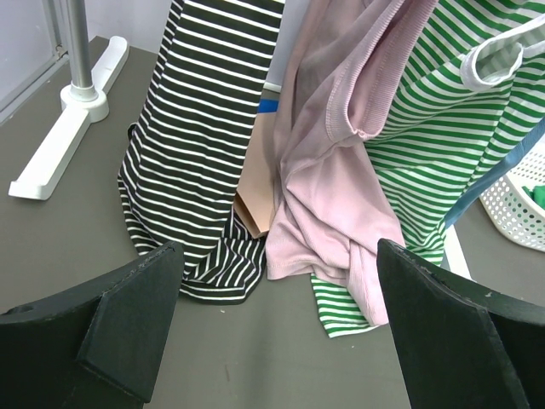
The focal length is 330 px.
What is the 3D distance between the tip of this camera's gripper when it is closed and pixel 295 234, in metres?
0.231

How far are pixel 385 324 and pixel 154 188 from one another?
294 mm

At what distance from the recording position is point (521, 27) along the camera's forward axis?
0.237 meters

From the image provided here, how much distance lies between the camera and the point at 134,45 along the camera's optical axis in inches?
24.73

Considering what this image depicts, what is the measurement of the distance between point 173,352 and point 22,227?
0.665ft

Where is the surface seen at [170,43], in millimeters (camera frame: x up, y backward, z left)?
(126, -258, 83)

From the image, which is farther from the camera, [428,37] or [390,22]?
[428,37]

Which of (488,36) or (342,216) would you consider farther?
(342,216)

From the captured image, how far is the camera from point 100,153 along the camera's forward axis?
42.9cm

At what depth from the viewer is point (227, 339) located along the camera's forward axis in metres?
0.328

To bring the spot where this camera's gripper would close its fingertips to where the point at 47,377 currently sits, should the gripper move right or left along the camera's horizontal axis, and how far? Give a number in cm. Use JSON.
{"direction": "left", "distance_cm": 4.6}

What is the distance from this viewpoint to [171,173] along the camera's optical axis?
29.5 cm

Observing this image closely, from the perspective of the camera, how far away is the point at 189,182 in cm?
29.6

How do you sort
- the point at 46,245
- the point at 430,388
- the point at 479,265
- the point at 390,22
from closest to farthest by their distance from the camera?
the point at 430,388 < the point at 390,22 < the point at 46,245 < the point at 479,265

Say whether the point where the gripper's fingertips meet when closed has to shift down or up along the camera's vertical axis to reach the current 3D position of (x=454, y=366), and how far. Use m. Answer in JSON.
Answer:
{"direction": "down", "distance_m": 0.021}

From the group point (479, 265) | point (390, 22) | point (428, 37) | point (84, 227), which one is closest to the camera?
point (390, 22)

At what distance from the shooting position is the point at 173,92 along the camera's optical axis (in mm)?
265

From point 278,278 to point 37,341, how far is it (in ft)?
1.061

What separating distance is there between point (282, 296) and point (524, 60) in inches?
12.12

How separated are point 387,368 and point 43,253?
37.6cm

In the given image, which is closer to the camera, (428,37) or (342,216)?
(428,37)

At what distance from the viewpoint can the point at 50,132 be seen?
40.4 cm

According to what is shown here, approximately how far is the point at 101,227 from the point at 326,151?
25.6 cm

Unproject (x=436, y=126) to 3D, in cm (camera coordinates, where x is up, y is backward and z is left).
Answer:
(7.6, -32.1, -15.5)

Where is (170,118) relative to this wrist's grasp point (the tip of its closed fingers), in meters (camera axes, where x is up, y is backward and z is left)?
(0.091, -0.125, 0.089)

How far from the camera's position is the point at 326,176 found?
0.389 m

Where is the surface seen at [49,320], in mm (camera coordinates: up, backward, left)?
(-23, -64, 44)
